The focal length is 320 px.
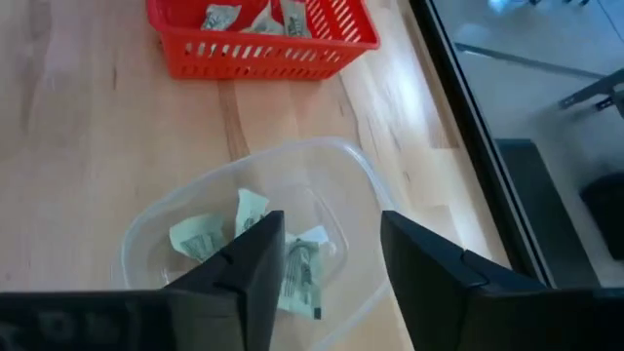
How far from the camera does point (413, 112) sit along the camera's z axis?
11.92 inches

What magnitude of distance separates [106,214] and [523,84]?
247.9 cm

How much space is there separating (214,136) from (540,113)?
2.392 metres

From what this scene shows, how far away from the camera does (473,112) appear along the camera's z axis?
316 millimetres

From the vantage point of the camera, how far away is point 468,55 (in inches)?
74.15

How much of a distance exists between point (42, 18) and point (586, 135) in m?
2.876

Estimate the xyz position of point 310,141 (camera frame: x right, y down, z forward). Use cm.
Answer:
(0.1, -2.4, 24.1)

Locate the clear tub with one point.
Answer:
[310, 207]

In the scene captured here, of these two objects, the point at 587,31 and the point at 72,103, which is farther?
the point at 587,31

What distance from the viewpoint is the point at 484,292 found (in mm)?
59

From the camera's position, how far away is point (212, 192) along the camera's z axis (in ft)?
0.641

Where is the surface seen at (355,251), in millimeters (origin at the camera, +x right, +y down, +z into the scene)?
(32, 54, 222)

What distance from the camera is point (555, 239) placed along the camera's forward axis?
1593 mm

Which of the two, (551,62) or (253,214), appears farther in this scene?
(551,62)

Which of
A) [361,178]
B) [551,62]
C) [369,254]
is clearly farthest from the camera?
[551,62]

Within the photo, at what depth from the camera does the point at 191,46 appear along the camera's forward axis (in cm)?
18.0

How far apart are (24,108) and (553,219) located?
6.818 ft

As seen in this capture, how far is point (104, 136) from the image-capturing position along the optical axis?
0.595ft
